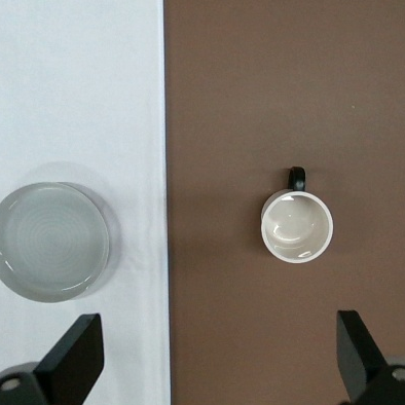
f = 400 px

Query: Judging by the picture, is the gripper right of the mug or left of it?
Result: left
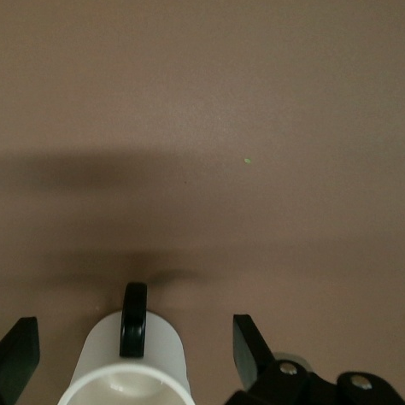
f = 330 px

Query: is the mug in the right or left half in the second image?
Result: left
